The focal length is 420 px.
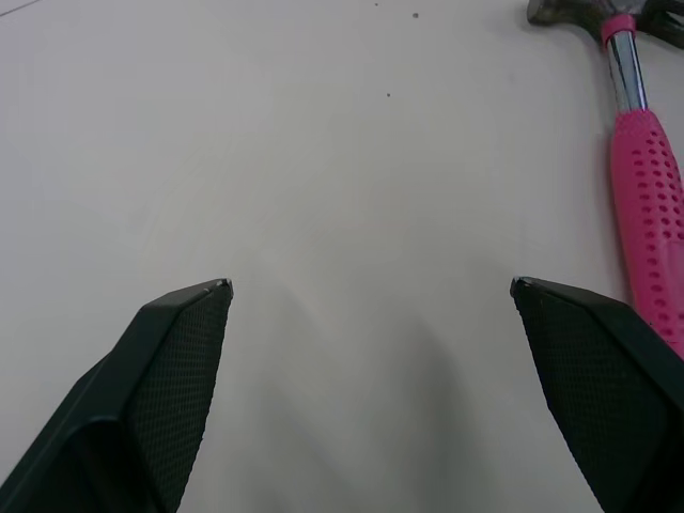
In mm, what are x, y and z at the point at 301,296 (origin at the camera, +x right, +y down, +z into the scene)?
(-13, 13, 136)

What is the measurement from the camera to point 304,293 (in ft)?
0.450

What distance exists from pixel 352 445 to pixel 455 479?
2.9 centimetres

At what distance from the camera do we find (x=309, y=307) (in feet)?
0.442

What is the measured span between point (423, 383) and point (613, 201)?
0.321 ft

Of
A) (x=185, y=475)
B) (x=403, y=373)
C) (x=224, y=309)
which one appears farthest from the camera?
(x=403, y=373)

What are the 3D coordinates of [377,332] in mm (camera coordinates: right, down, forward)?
(11, 24, 130)

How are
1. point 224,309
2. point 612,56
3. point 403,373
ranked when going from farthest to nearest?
point 612,56
point 403,373
point 224,309

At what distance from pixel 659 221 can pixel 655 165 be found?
23mm

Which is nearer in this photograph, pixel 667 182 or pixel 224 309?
pixel 224 309

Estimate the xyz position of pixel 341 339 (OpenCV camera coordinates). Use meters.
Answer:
(0.000, 0.026, 0.130)

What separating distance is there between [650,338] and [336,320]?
0.278 feet

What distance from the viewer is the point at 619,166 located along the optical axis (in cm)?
14.9

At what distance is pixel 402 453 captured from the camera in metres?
0.114

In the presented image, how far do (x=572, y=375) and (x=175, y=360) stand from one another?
70 millimetres

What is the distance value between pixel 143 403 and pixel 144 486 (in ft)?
0.043

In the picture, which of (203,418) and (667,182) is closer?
(203,418)

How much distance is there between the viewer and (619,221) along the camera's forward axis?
14.3cm

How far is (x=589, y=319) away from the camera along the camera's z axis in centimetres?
7.1

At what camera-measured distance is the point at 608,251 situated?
0.453ft

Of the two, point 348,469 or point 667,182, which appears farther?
point 667,182

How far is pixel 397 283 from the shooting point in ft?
0.445

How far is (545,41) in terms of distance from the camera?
0.181 meters
